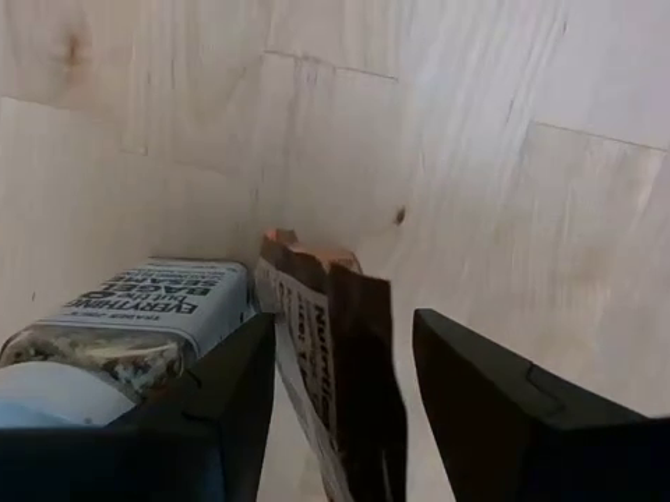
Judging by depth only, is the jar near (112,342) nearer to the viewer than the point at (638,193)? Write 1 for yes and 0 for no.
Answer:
1
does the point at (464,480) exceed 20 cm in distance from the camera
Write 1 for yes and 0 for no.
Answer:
0
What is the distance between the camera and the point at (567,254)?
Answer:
Maybe 17.1 cm.
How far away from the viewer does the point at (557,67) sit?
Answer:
Maybe 15.7 cm.
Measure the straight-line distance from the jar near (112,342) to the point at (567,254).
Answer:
Just about 15.4 cm.
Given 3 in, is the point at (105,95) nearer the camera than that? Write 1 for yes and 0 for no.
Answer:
0
